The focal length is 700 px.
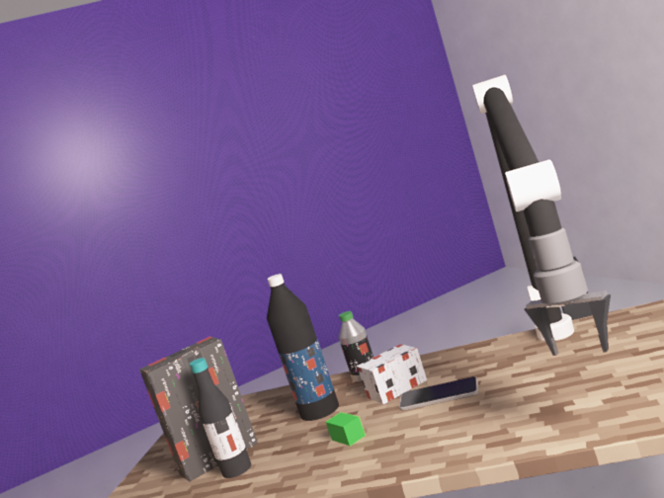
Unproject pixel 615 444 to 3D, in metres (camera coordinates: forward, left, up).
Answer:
(1.045, -0.422, -0.291)

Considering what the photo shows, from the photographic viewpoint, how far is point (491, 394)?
1330 mm

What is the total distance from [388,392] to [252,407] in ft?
1.247

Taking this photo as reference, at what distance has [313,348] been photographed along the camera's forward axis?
1.460 meters

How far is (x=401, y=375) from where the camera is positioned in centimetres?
146.1

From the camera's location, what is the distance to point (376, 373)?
1.433 meters

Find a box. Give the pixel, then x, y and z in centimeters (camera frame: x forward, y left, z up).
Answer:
(391, 373), at (145.0, -12.4, -25.9)

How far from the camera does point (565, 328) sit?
57.97 inches

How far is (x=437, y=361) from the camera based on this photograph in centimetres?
157.9

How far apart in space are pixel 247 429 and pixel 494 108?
31.42 inches

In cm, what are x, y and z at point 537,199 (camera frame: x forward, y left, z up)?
(98.7, -28.9, 7.0)

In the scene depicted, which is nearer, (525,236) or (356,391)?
(525,236)

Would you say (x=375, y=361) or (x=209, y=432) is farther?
(x=375, y=361)

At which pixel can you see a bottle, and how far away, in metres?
(354,344), 1.588 metres

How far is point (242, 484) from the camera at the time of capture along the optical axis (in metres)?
1.291

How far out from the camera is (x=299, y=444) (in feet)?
4.535

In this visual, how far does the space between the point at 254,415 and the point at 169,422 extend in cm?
29.2

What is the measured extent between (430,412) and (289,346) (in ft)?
1.038

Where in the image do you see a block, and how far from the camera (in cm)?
(345, 429), 130.1 cm

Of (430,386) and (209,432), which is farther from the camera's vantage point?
(430,386)
